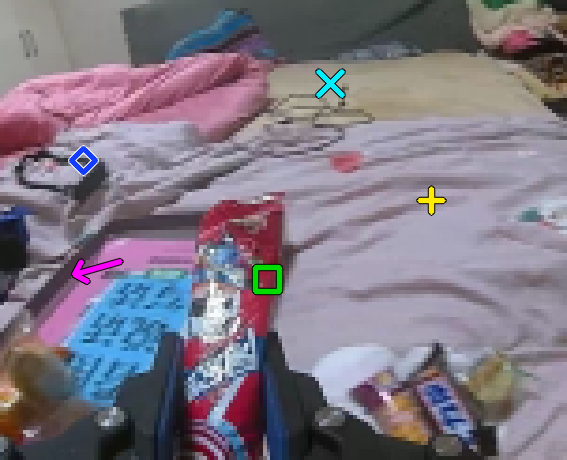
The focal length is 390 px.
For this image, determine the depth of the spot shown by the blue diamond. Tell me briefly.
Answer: About 58 cm from the camera.
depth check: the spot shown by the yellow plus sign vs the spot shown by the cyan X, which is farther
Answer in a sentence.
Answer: The spot shown by the cyan X is more distant.
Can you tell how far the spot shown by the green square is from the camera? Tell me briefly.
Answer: Looks like 12 cm.
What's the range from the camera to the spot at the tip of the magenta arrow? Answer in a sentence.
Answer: I'd estimate 38 cm.
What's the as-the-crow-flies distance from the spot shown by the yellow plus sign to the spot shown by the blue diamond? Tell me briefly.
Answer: 53 cm or so.
